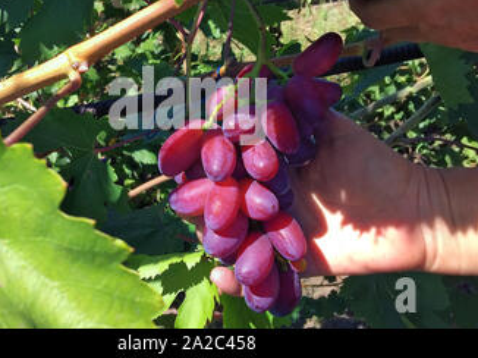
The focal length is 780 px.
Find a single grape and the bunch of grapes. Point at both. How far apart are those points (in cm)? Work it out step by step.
Single grape: at (222, 204), depth ≈ 47.4 cm
Bunch of grapes: at (255, 178), depth ≈ 47.3 cm
Offset in the image plane ≈ 2.6 cm
Depth offset = 47.4 − 47.3 = 0.1 cm
Straight-line distance = √(offset in the image plane² + depth offset²) = √(2.6² + 0.1²) = 2.6 cm
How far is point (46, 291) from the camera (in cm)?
41.9
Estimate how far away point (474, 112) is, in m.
0.699
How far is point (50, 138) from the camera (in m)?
0.575
